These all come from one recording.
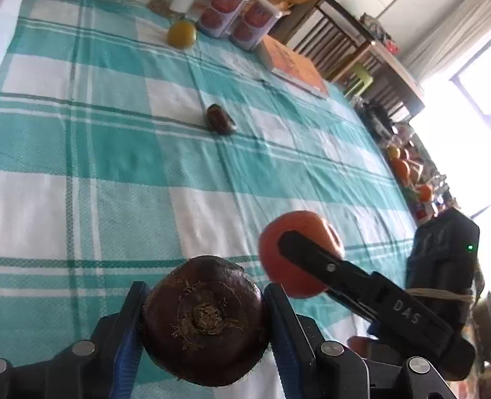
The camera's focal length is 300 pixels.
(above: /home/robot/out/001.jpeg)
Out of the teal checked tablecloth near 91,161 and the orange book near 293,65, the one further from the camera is the orange book.
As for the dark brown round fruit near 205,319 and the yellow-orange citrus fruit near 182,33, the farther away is the yellow-orange citrus fruit.
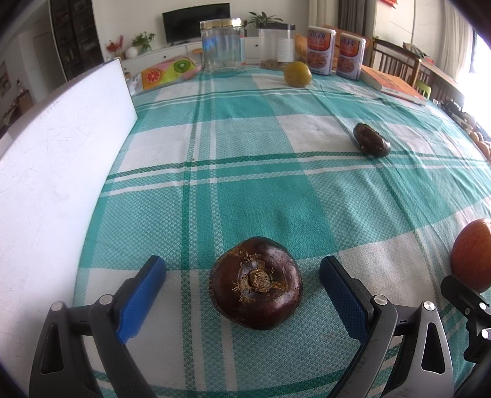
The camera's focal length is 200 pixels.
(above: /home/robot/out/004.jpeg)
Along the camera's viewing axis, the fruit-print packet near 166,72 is thirty-one centimetres out.
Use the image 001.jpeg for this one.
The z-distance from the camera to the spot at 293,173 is forty-five centimetres.
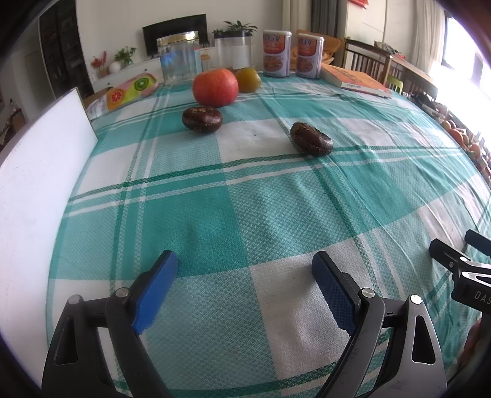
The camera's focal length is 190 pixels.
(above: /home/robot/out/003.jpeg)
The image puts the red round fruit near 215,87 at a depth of twenty-two centimetres.
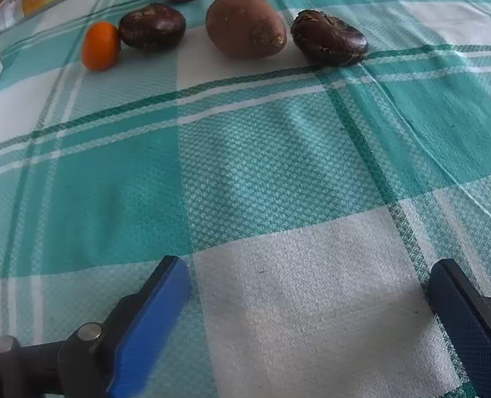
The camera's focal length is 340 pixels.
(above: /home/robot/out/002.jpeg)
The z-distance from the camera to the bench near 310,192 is thirteen centimetres.
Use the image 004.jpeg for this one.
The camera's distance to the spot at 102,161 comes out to sixteen centimetres.
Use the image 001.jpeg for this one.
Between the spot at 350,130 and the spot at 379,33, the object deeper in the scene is the spot at 379,33.
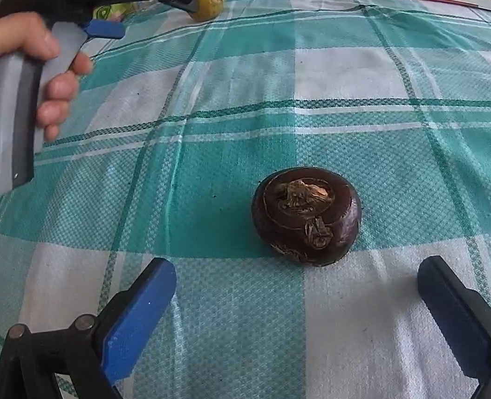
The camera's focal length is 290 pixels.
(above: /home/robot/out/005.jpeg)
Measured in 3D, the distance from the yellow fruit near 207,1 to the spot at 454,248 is thirty-three centimetres.
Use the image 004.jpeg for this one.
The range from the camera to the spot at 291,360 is eight centimetres.
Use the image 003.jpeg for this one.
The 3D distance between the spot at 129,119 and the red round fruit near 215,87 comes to sixteen centimetres.
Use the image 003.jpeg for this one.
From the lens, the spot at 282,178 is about sixteen centimetres away.
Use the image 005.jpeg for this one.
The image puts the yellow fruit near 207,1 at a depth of twenty-seven centimetres.
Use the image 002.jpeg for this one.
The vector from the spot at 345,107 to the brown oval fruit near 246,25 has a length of seven centimetres.
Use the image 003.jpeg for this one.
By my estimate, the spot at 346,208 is fourteen centimetres from the camera.
